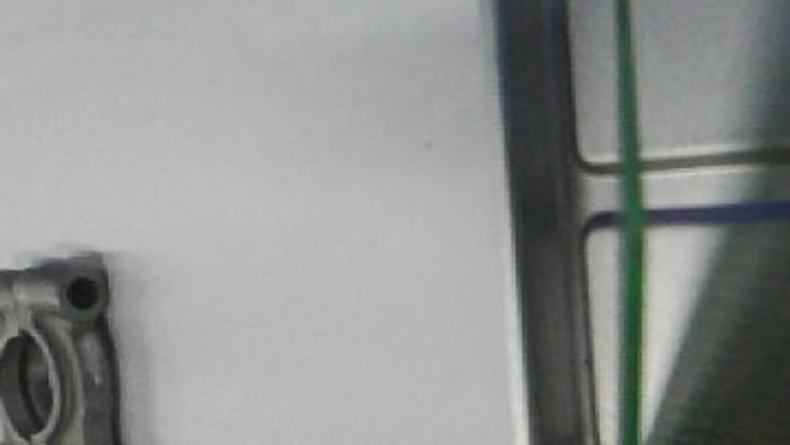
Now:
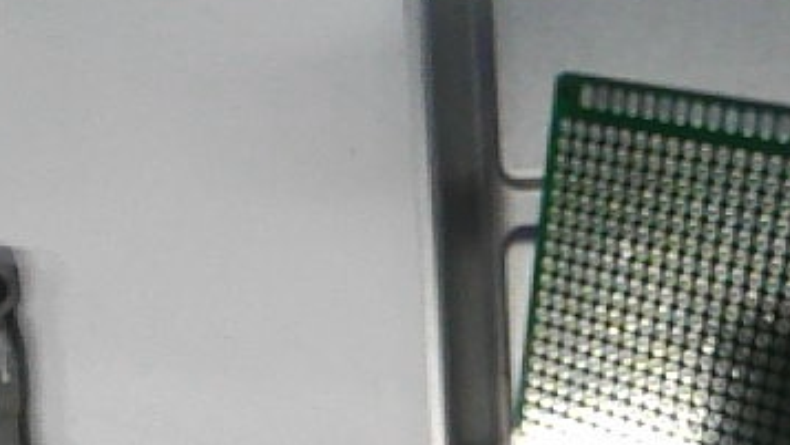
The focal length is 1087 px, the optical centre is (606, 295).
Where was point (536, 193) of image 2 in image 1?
[612, 179]
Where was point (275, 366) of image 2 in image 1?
[357, 362]
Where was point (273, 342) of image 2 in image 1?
[354, 337]
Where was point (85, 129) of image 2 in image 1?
[167, 133]
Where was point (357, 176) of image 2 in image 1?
[433, 168]
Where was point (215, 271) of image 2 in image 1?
[296, 268]
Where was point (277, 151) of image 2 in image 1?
[354, 147]
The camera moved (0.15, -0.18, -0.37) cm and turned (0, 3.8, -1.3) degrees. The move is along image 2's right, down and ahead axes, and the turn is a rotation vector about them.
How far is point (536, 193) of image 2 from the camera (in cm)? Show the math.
Same point in image 1: (612, 179)
Lens distortion: small
Without the rotation = (612, 179) rotated by (0, -3.8, 1.3) degrees = (542, 178)
Shift in y = 178 - 193 = -15 px
Pixels from centre = 178 - 295 = -117 px
Depth = (focal length * move down - pixels from centre * move ahead) / shift = (1087 * (-0.18) - (-117) * (-0.37)) / (-15) = (-195.66 - 43.29) / (-15) = -238.95 / (-15) = 15.9 cm
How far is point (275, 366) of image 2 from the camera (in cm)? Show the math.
Same point in image 1: (357, 362)
Lens distortion: small
Without the rotation = (357, 362) rotated by (0, -3.8, 1.3) degrees = (278, 357)
Shift in y = 357 - 366 = -9 px, too small to triangulate
Depth by eye ≈ 20.0 cm
